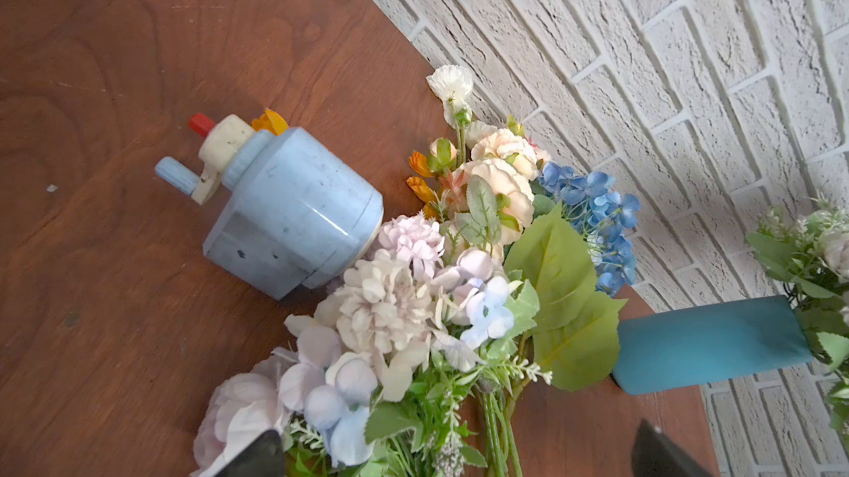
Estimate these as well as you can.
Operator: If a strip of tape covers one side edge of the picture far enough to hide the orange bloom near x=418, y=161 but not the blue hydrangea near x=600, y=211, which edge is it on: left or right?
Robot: left
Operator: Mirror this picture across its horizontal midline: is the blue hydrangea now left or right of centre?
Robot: right
